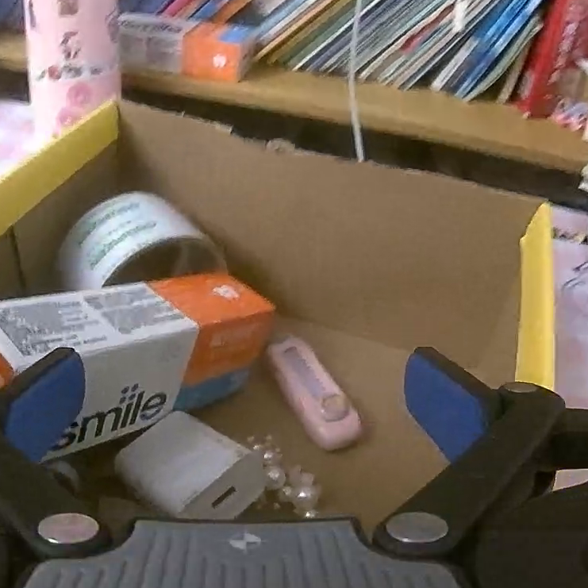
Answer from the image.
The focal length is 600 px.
If the pink clip were in the middle of the frame, which direction, left or right, would the camera turn to put the white charger there instead?
Options: left | right
-> left
Suppose the white charger moved straight down the image without any sideways drift. Would it end up in the left half of the frame?
Options: no | yes
-> yes
